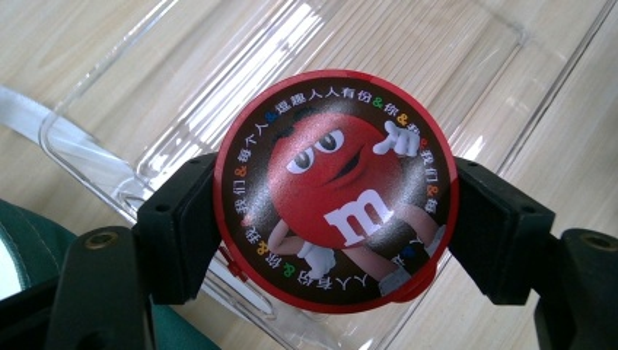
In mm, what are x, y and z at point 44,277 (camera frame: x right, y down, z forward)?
(-98, 38, 117)

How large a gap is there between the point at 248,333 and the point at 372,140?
0.157m

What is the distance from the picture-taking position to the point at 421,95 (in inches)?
8.71

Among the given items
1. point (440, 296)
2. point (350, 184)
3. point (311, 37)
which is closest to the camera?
point (350, 184)

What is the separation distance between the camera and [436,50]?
0.748 feet

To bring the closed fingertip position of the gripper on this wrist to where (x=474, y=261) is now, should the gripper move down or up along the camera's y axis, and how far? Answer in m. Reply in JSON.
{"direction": "down", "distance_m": 0.021}

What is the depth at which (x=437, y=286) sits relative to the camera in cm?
20.1

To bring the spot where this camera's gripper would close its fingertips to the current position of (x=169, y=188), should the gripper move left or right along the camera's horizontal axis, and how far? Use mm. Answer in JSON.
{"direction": "left", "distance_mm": 44}

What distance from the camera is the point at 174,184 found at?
0.081 m

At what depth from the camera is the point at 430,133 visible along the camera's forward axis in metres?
0.085

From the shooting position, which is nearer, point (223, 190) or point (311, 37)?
point (223, 190)

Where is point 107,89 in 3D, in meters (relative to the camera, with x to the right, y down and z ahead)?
(-0.134, -0.057, 0.208)

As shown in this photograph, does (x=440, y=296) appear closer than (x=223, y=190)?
No

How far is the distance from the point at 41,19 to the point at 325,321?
0.899ft

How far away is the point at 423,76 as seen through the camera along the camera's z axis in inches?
8.81

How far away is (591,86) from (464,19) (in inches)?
4.15

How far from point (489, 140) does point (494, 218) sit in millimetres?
169

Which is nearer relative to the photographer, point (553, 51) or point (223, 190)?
point (223, 190)

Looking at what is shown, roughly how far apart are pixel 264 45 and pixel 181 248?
184 millimetres

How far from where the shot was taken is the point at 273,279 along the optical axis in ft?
0.267

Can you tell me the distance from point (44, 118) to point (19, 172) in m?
0.037

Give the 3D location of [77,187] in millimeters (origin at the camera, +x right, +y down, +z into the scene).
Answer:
(-144, 8, 196)

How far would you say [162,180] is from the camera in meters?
0.200

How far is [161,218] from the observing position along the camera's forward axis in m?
0.067

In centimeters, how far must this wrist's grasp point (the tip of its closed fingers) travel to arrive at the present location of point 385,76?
13.9

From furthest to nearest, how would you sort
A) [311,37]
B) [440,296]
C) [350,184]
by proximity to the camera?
[311,37] > [440,296] > [350,184]

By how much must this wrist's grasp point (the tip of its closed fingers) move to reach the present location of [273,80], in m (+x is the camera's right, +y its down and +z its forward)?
(-0.034, -0.066, 0.105)
